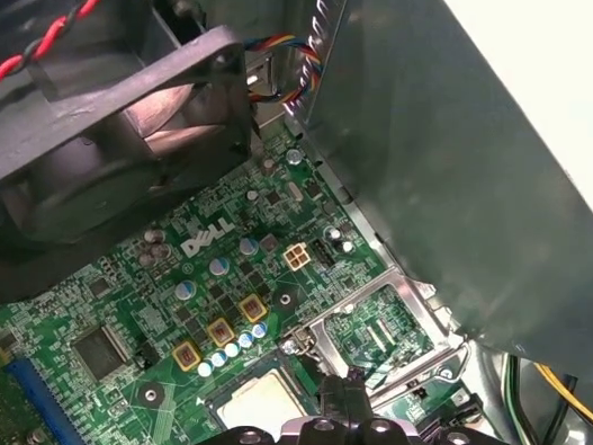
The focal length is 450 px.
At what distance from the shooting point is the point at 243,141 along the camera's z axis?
0.152 meters

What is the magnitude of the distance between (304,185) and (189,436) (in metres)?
0.130

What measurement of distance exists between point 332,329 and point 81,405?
119 millimetres

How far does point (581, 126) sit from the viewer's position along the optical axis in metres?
0.086

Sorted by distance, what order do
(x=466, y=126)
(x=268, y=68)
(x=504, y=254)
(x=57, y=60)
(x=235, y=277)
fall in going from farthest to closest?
1. (x=235, y=277)
2. (x=268, y=68)
3. (x=504, y=254)
4. (x=466, y=126)
5. (x=57, y=60)

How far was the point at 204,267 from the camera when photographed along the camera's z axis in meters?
0.216

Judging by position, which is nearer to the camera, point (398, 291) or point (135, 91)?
point (135, 91)

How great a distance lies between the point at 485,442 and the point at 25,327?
0.197 m

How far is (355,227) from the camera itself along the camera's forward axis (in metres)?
0.224

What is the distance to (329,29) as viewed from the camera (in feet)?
0.453

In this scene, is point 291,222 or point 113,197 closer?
point 113,197

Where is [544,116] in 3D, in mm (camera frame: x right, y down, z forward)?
(49, -21, 86)

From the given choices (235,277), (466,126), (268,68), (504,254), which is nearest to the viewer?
(466,126)

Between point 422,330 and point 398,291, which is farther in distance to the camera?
point 422,330

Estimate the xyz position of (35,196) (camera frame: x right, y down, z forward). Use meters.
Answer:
(-0.059, -0.006, 0.102)

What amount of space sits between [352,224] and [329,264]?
0.077 ft

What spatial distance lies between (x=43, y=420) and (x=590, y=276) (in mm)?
209

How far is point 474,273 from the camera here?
154 millimetres

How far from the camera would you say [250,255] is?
0.714 ft

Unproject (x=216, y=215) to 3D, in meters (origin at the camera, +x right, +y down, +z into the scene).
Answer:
(-0.039, -0.003, 0.219)

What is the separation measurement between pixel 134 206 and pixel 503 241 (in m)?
0.122

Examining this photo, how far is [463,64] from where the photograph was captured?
0.306 ft

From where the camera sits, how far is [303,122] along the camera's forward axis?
228mm
